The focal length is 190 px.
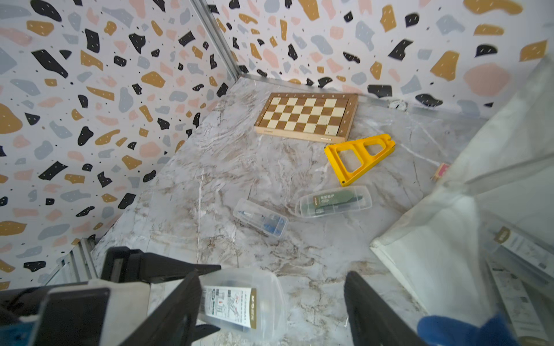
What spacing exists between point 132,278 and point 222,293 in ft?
0.257

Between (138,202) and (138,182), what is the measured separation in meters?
0.103

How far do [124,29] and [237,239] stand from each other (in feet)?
1.888

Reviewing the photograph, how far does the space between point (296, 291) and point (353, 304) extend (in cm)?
27.6

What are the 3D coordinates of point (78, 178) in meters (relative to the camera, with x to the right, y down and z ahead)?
(-0.539, 0.019, 0.536)

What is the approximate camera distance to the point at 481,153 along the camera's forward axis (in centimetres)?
19.4

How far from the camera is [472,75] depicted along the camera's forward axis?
13.39 inches

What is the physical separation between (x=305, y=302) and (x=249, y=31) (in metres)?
0.653

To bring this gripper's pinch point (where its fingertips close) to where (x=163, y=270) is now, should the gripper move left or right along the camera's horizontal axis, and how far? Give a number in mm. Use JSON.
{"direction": "left", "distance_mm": 103}

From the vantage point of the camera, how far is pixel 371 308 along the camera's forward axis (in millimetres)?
70

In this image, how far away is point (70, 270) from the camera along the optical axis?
539 millimetres

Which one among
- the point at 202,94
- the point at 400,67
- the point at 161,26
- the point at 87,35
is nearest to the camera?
the point at 400,67

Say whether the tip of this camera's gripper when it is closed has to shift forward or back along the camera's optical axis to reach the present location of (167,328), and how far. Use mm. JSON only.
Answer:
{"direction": "back", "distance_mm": 29}

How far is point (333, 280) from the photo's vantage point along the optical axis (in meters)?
0.316

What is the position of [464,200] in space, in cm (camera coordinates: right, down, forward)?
(11.3, 1.6, 11.4)

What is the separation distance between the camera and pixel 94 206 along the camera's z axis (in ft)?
1.920

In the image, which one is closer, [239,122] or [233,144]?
[233,144]

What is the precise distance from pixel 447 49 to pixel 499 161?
0.892 feet

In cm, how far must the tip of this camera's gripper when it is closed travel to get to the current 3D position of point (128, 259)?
15.7

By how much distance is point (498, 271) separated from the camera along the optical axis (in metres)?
0.229

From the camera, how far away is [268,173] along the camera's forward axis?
0.466 metres

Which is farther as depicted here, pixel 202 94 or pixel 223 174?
pixel 202 94

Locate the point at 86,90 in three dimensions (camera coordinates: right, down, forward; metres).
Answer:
(-0.472, -0.190, 0.489)

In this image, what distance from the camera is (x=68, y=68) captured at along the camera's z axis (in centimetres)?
45.5

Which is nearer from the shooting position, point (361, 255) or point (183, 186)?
point (361, 255)

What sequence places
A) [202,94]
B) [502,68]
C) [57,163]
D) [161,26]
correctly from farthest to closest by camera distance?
1. [202,94]
2. [161,26]
3. [57,163]
4. [502,68]

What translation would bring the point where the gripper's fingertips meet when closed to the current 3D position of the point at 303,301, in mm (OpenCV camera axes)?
(50, 147, 221)
